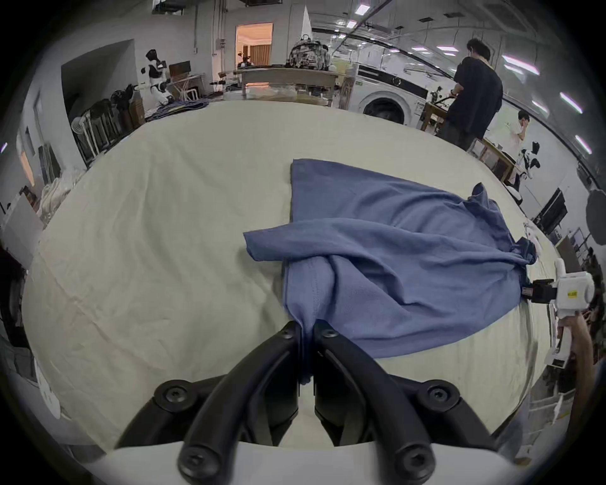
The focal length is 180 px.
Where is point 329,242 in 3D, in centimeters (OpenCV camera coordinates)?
(2.5, -0.1, 16.8)

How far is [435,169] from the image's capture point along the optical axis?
41.7cm

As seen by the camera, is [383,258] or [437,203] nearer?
[383,258]

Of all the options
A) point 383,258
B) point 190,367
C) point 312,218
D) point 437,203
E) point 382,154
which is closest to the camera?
point 190,367

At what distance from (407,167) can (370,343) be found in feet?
1.390

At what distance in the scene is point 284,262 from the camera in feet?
0.590

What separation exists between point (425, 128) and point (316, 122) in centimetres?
135.4

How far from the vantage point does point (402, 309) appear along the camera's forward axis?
6.24 inches

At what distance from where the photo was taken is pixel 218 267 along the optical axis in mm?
178

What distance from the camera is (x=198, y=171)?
26.6 centimetres

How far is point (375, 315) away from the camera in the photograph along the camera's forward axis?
152mm

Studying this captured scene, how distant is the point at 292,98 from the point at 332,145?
4.778ft

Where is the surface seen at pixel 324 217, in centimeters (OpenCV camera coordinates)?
(2.8, -3.4, 23.3)

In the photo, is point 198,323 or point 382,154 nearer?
point 198,323

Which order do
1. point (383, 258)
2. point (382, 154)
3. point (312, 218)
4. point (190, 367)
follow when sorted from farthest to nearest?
point (382, 154), point (312, 218), point (383, 258), point (190, 367)

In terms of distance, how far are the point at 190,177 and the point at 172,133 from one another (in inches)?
12.54

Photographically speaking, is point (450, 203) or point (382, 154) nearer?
point (450, 203)

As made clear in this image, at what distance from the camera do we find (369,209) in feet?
0.788

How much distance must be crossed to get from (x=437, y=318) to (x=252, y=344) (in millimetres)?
202

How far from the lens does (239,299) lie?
164mm

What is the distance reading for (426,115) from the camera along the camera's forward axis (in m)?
1.025

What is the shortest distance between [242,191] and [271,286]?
5.94 inches

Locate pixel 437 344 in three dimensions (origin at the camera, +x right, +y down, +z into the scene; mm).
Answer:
(156, 118, 147)
